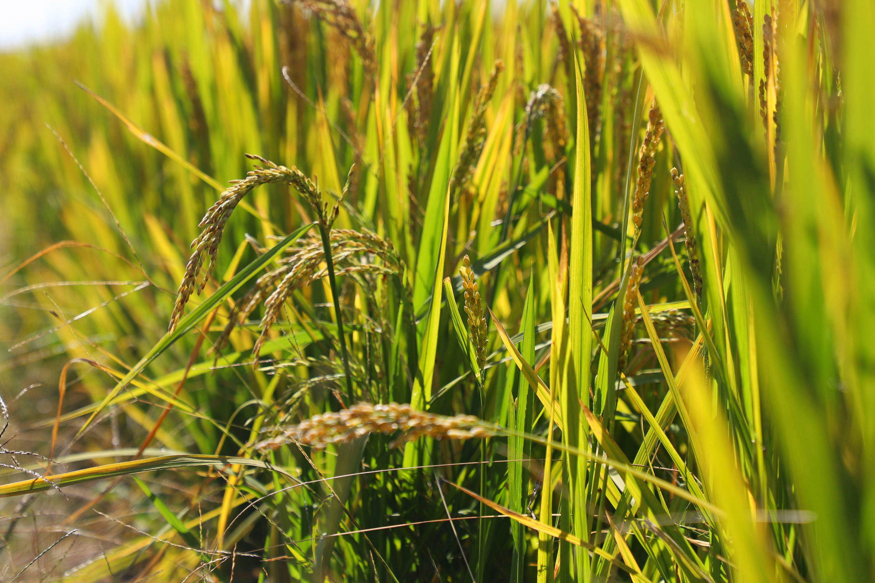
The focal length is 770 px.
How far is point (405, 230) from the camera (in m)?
0.78
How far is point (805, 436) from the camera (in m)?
0.32
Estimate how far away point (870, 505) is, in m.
0.34
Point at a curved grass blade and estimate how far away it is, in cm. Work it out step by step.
Location: (198, 317)
Edges: (75, 435), (311, 223)
Span in the image = √((311 − 75)² + (435 − 223)²) = 317 px
Real span ≈ 23.5 cm
Depth = focal length × real span / span in the image = 770 × 23.5 / 317 = 57.1 cm
